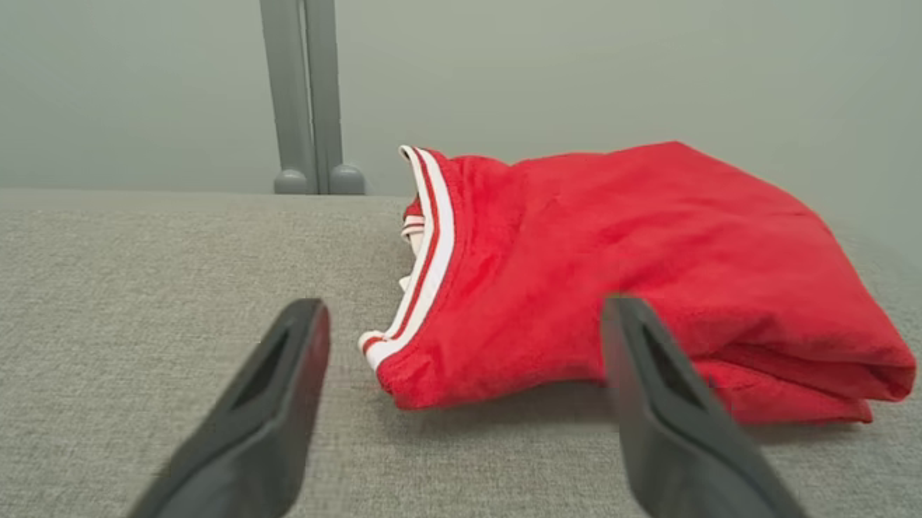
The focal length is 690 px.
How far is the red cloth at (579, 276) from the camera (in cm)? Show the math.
Physical size ≈ 17.6 cm
Endpoints: (414, 270), (863, 288)
Size in the image = sqrt((863 - 414)^2 + (288 - 270)^2) = 449 px
Depth = focal length * physical size / size in the image = 690 * 17.6 / 449 = 27.0 cm
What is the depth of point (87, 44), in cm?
69.8
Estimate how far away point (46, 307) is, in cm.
32.5
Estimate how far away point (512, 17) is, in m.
0.689
